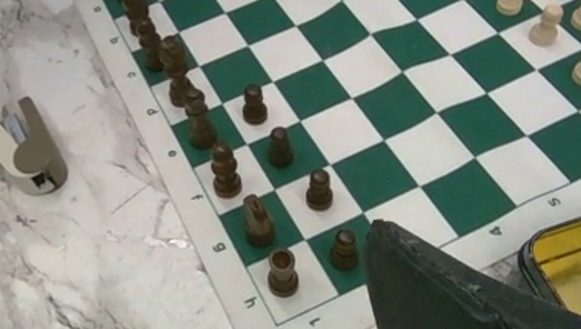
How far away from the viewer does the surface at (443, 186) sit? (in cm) 39.8 cm
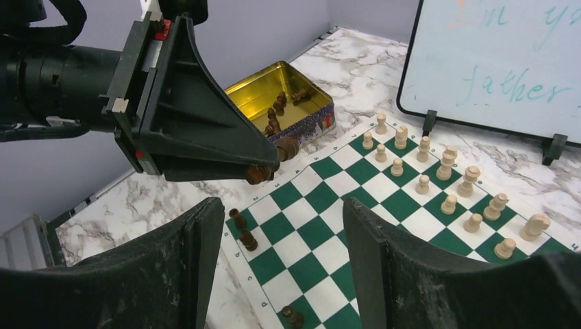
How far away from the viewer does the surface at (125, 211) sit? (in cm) 47.9 cm
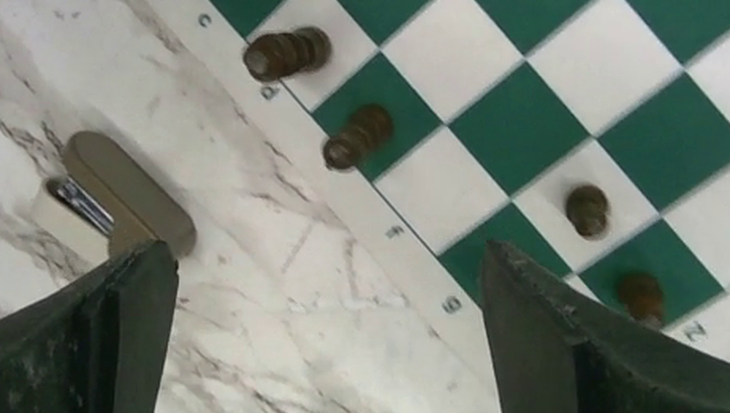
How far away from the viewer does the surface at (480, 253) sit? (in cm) 26.7 cm
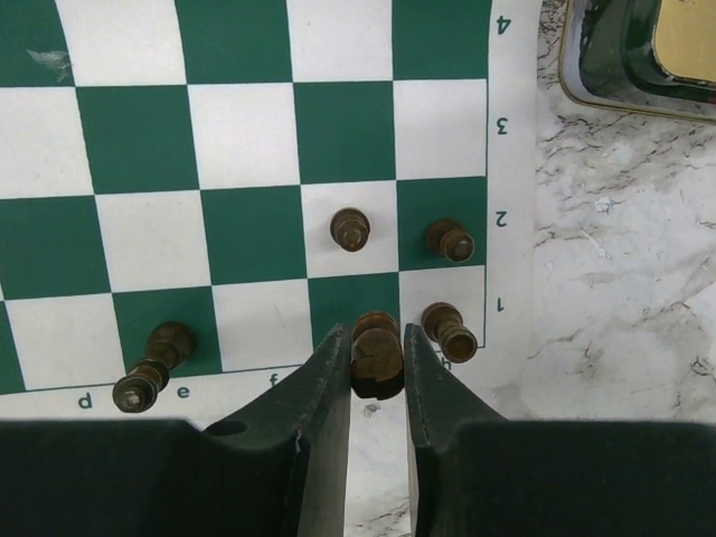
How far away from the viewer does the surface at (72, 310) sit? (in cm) 19.3 cm
